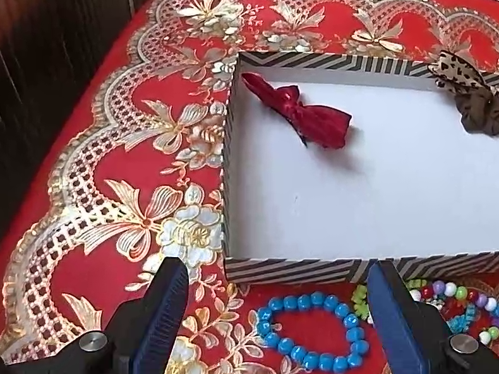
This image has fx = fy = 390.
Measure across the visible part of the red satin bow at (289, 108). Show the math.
Real size ~ 9.9 cm
Edge pixels: (245, 85), (346, 139)
Apparent size = sqrt((346 - 245)**2 + (139 - 85)**2) = 115 px
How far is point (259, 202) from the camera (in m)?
0.292
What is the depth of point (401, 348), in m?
0.085
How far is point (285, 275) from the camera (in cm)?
23.5
